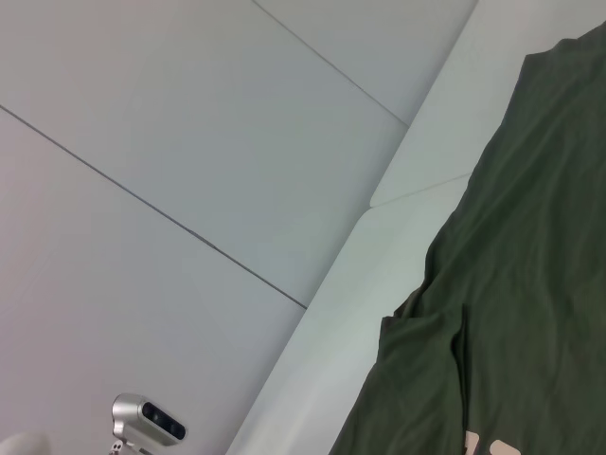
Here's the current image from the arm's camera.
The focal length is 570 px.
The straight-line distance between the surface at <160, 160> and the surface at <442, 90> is forty-nine centimetres.
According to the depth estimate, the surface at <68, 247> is eighty-five centimetres from the camera.
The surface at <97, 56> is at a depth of eighty-eight centimetres.
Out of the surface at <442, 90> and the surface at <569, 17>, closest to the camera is the surface at <569, 17>.
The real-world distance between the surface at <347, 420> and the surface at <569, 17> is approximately fifty-seven centimetres.
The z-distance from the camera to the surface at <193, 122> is ninety-three centimetres.
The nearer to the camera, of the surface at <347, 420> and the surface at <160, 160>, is the surface at <347, 420>.
